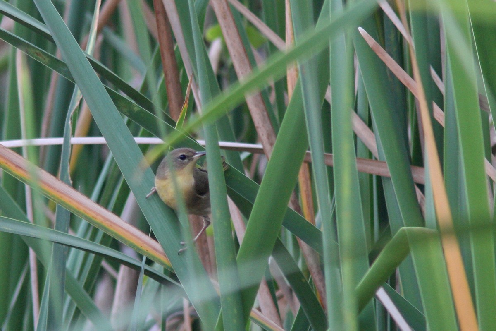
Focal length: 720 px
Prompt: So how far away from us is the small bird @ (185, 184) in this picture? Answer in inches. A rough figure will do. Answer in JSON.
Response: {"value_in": 17}

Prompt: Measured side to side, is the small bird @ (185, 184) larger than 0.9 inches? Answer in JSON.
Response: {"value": true}

